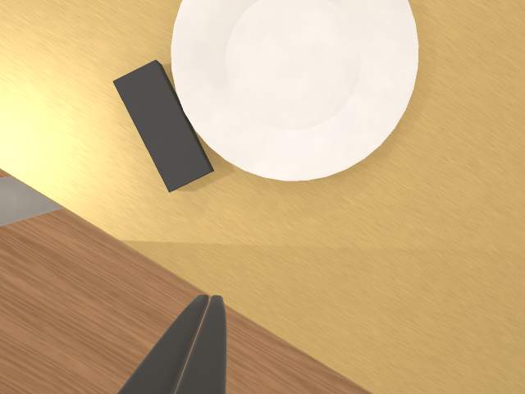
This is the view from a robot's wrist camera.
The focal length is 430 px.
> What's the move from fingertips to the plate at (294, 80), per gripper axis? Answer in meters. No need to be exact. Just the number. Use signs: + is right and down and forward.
0.05, -0.12, 0.26
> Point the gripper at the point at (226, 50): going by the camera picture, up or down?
up
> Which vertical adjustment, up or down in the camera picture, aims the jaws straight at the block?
up
